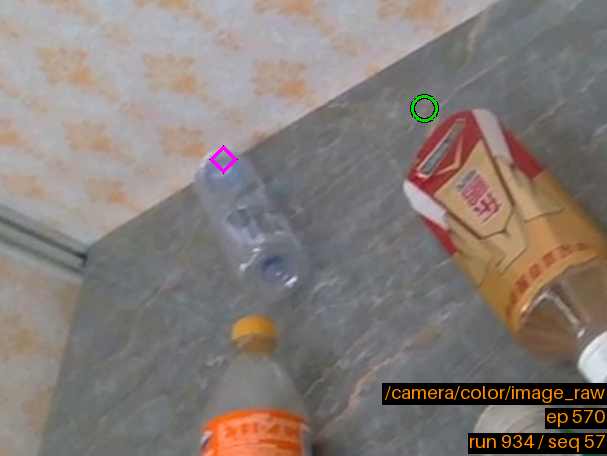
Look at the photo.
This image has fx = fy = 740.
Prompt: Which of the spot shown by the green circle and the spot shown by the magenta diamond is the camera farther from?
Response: It's the spot shown by the magenta diamond.

